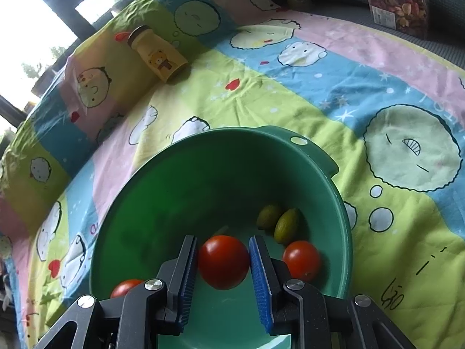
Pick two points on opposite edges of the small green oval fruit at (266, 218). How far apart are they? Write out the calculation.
Real size ≈ 2.5 cm
Endpoints: (261, 229), (275, 204)
Size in pixels = √((275 − 261)² + (229 − 204)²) = 29 px
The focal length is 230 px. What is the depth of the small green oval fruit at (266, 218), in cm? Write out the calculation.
Distance = focal length × real size / size in pixels = 230 × 2.5 / 29 = 19.8 cm
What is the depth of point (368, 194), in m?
0.169
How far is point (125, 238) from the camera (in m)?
0.205
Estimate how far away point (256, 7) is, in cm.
44.6
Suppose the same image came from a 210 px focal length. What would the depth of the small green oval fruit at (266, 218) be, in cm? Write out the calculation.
Distance = focal length × real size / size in pixels = 210 × 2.5 / 29 = 18.1 cm
